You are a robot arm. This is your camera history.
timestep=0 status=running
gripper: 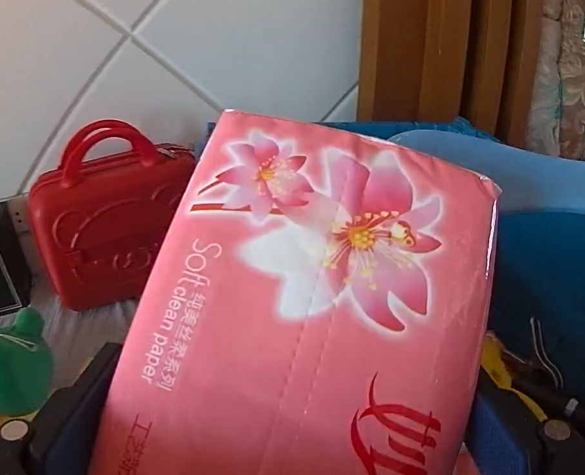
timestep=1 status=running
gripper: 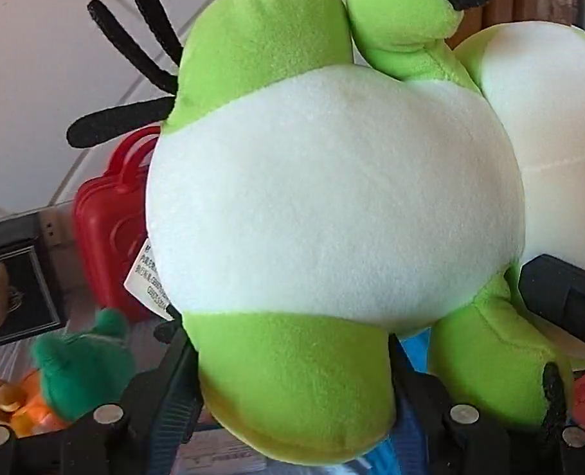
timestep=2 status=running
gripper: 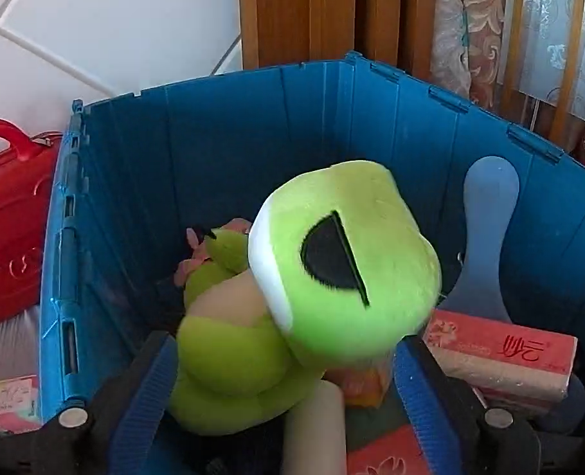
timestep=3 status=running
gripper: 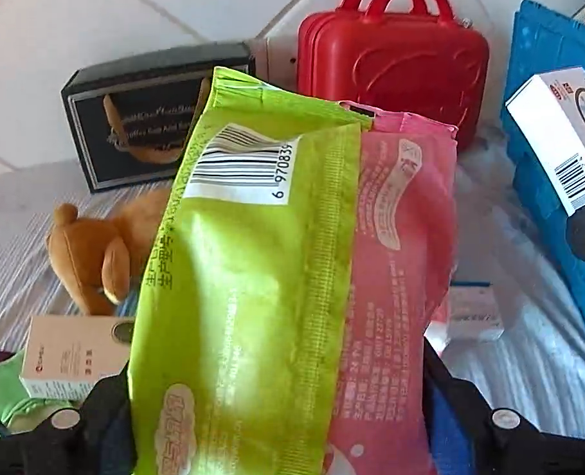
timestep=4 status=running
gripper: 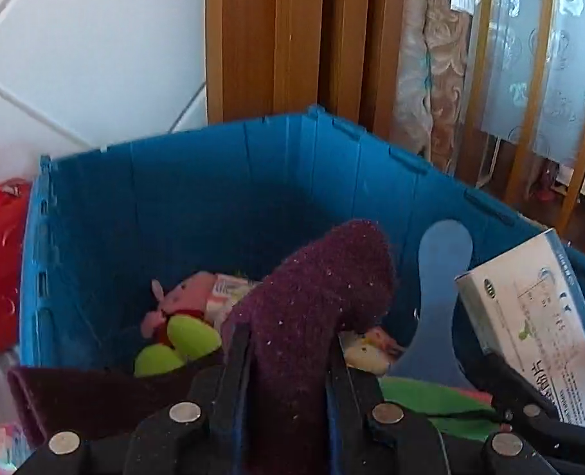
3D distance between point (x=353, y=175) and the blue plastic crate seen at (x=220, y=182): 19.7 centimeters
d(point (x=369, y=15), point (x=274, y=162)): 46.6 centimeters
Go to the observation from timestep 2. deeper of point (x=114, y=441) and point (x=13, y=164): Point (x=13, y=164)
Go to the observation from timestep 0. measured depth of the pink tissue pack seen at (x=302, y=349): 8.0 centimeters
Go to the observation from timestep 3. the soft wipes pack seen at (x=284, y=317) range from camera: 8.0 centimeters
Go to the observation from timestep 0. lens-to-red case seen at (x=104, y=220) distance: 53.5 centimeters
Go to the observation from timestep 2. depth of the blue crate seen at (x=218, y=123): 50.6 centimeters
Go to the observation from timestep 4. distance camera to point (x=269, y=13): 63.8 centimeters
